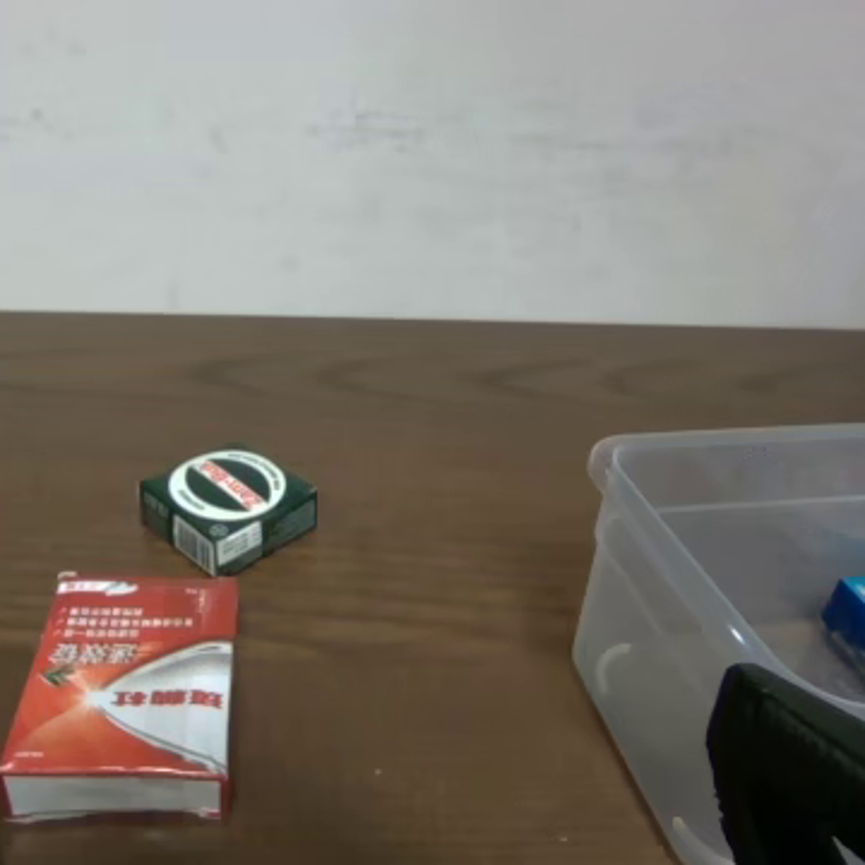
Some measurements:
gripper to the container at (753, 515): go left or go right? right
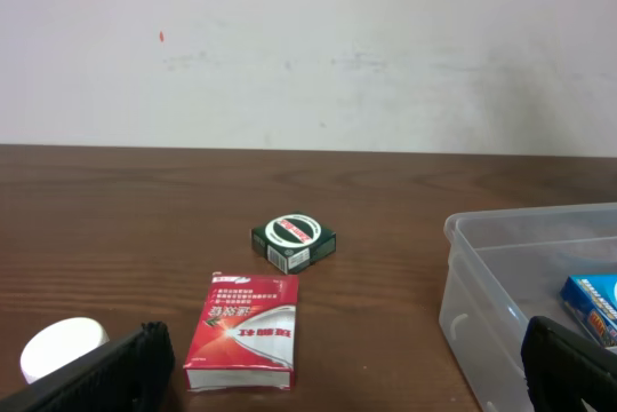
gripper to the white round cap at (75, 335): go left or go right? left
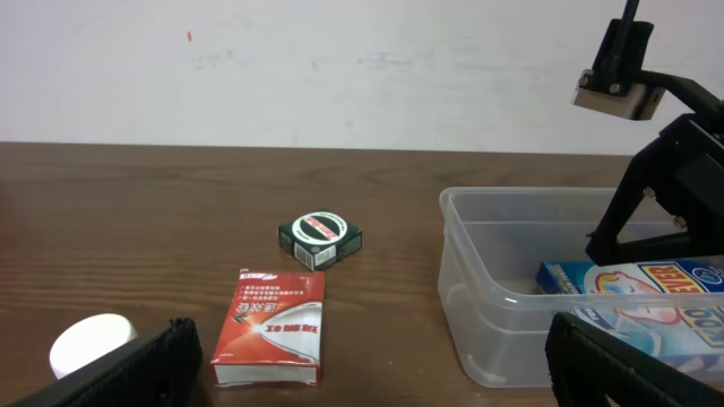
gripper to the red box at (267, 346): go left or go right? left
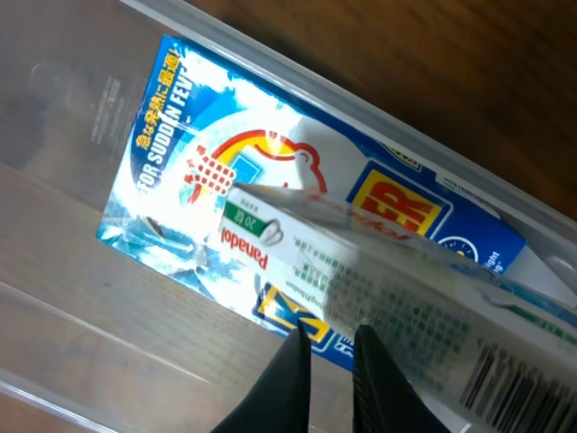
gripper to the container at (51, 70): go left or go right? left
